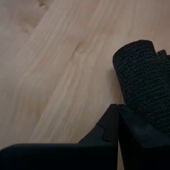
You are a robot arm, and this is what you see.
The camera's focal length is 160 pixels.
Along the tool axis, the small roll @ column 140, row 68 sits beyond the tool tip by twenty-two millimetres.
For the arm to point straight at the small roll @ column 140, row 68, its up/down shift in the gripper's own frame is twenty-five millimetres up.
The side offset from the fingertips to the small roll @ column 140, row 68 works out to nineteen millimetres right.
